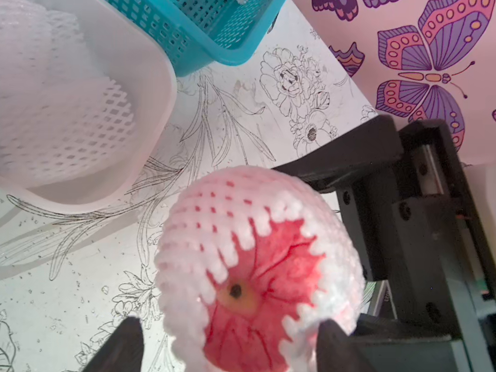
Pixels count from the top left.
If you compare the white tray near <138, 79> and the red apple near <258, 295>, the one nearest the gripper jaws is the red apple.
